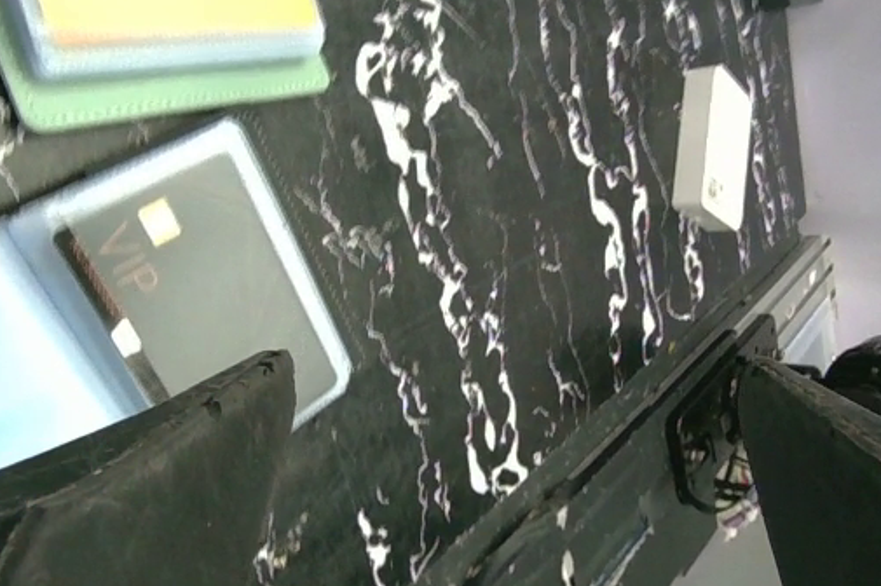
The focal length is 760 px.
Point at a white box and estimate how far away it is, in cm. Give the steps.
Pixel: (710, 175)
Edges: (706, 228), (722, 67)
Apparent size = sqrt((722 - 706)**2 + (228 - 67)**2) = 162 px
Actual size ~ 11.2 cm
Distance = focal length * actual size / apparent size = 760 * 11.2 / 162 = 52.5 cm
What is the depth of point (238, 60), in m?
0.235
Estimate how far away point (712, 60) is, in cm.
56.1
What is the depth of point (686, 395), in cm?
52.8
